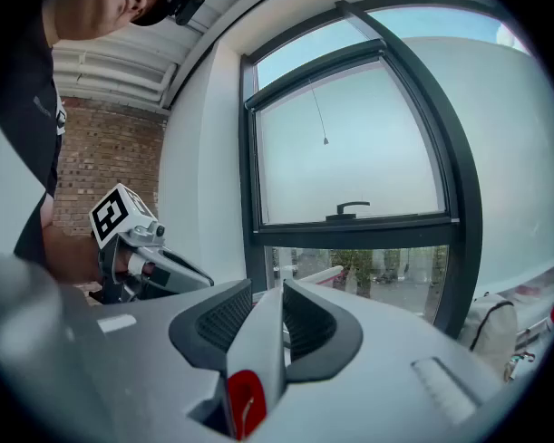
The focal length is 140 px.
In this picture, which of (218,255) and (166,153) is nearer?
(218,255)

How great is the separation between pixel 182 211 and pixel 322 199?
690 millimetres

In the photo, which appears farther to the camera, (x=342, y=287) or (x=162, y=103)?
(x=162, y=103)

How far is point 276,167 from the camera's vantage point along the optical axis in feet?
2.362

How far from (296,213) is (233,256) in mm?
379

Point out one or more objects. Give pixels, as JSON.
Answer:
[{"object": "handle", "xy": [264, 345]}]

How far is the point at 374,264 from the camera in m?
0.498

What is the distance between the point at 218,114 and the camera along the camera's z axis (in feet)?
1.926

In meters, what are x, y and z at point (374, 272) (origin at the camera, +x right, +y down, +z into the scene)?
(0.408, 0.217, 0.497)

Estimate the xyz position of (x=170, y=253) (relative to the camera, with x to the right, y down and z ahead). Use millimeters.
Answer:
(-177, 55, 190)

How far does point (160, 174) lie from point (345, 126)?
162.6 cm

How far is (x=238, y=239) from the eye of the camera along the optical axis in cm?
69.4

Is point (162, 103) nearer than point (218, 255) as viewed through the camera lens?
No

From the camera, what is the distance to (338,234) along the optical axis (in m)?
0.490

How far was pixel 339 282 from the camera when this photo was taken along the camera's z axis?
584 millimetres

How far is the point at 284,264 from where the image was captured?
737 mm

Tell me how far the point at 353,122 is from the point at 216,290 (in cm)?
72.8

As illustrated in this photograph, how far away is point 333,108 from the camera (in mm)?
516
